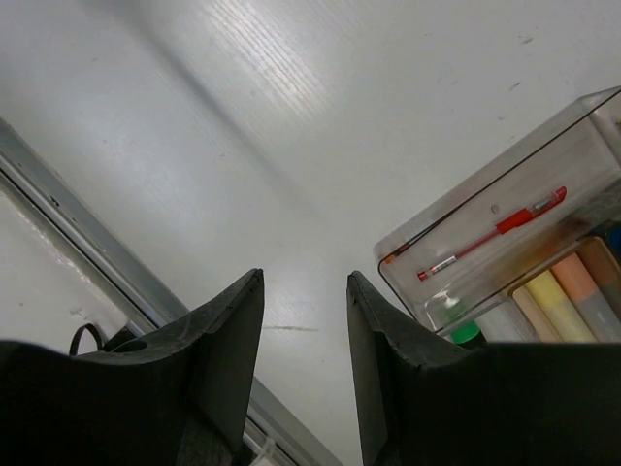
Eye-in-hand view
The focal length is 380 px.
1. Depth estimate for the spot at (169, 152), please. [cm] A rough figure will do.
36 centimeters
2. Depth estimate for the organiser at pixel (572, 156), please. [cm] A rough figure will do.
33 centimeters
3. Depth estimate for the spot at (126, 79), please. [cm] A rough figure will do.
35 centimeters
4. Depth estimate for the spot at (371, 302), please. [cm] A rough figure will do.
11 centimeters
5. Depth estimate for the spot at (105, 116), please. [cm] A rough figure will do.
36 centimeters
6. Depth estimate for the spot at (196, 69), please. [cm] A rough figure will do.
34 centimeters
